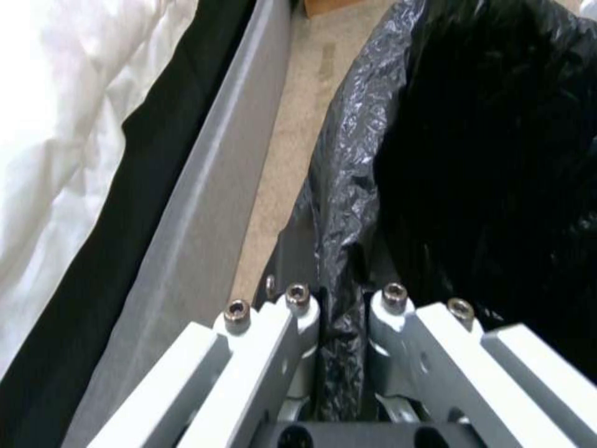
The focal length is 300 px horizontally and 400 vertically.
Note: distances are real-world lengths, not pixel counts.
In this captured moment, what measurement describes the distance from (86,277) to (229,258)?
10.01 inches

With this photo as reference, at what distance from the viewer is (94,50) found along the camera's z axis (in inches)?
12.62

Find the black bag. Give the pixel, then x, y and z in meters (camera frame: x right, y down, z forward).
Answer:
[485,155], at (0.118, -0.034, 0.191)

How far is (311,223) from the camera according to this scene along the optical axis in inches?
4.66

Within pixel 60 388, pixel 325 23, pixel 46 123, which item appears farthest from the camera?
pixel 325 23

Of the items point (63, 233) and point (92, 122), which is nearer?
point (63, 233)

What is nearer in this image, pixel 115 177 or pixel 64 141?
pixel 64 141

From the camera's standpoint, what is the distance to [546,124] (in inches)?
6.81

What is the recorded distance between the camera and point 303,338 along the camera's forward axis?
89mm

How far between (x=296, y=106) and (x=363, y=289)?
82.4 centimetres

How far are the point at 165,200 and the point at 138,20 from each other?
195 millimetres

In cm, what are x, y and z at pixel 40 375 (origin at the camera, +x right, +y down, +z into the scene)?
(-25.5, 11.1, 29.7)

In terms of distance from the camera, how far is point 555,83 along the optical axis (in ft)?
0.53

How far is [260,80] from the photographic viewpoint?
76.3 cm

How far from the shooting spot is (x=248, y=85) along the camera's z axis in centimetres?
69.2

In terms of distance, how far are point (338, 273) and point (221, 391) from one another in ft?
0.14

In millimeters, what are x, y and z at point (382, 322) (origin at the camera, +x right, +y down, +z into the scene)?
(24, 21, 88)

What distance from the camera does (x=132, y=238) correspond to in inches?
16.38
